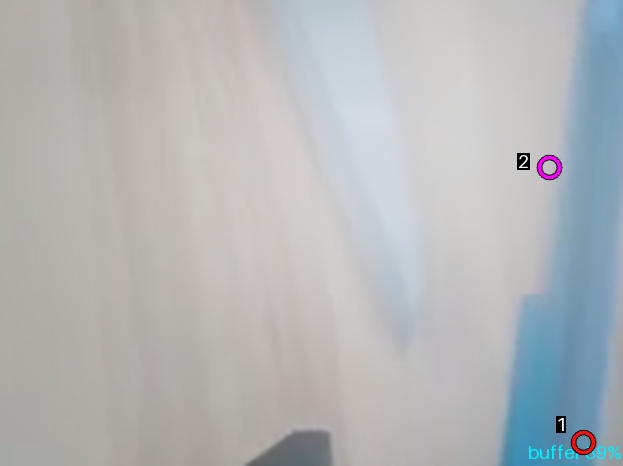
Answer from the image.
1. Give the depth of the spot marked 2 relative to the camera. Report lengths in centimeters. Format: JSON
{"answer_cm": 14.0}
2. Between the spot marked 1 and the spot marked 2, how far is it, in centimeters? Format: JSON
{"answer_cm": 4.1}
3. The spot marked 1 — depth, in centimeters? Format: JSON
{"answer_cm": 11.6}
